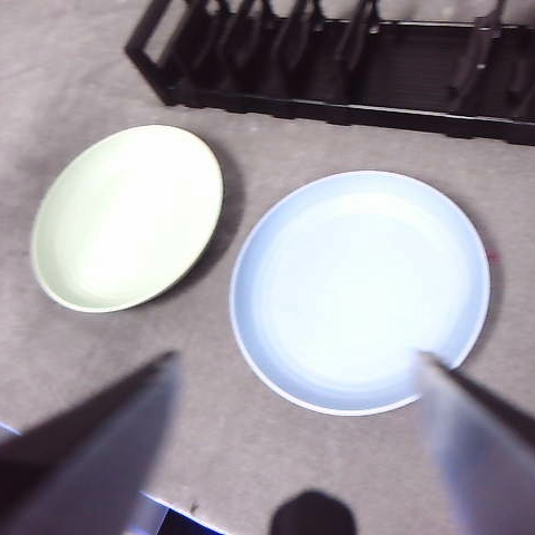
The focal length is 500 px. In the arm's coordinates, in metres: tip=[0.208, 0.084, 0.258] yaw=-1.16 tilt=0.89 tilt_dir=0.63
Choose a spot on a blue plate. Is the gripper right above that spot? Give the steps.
Blue plate: at (360, 289)
Spot straight below the gripper: (393, 468)
Gap right in the picture: about -0.017 m
Gap up in the picture: about 0.134 m
Picture right, in the arm's axes = (cos(yaw), sin(yaw)) = (cos(-1.16), sin(-1.16)) = (0.399, -0.917)
Picture up, in the arm's axes = (-sin(yaw), cos(yaw)) = (0.917, 0.399)
Move = gap right * picture right + gap up * picture up = -0.017 * (0.399, -0.917) + 0.134 * (0.917, 0.399) = (0.116, 0.069) m
Goal = tip + move = (0.208, 0.084) + (0.116, 0.069) = (0.324, 0.153) m
Length of the move = sqrt(0.116^2 + 0.069^2) = 0.135 m
Lined up (within 0.02 m)? 0.135 >= 0.02, so no
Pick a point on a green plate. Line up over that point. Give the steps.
Green plate: at (127, 215)
Spot straight below the gripper: (393, 468)
Gap right in the picture: about -0.247 m
Gap up in the picture: about 0.237 m
Picture right, in the arm's axes = (cos(yaw), sin(yaw)) = (cos(-1.16), sin(-1.16)) = (0.399, -0.917)
Picture up, in the arm's axes = (-sin(yaw), cos(yaw)) = (0.917, 0.399)
Move = gap right * picture right + gap up * picture up = -0.247 * (0.399, -0.917) + 0.237 * (0.917, 0.399) = (0.119, 0.321) m
Goal = tip + move = (0.208, 0.084) + (0.119, 0.321) = (0.327, 0.405) m
Length of the move = sqrt(0.119^2 + 0.321^2) = 0.342 m
Lined up before moving (within 0.02 m)? 0.342 >= 0.02, so no
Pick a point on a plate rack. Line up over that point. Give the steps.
Plate rack: at (365, 62)
Spot straight below the gripper: (393, 468)
Gap right in the picture: about -0.001 m
Gap up in the picture: about 0.361 m
Picture right, in the arm's axes = (cos(yaw), sin(yaw)) = (cos(-1.16), sin(-1.16)) = (0.399, -0.917)
Picture up, in the arm's axes = (-sin(yaw), cos(yaw)) = (0.917, 0.399)
Move = gap right * picture right + gap up * picture up = -0.001 * (0.399, -0.917) + 0.361 * (0.917, 0.399) = (0.331, 0.145) m
Goal = tip + move = (0.208, 0.084) + (0.331, 0.145) = (0.539, 0.229) m
Length of the move = sqrt(0.331^2 + 0.145^2) = 0.361 m
Lined up before moving (within 0.02 m)? 0.361 >= 0.02, so no
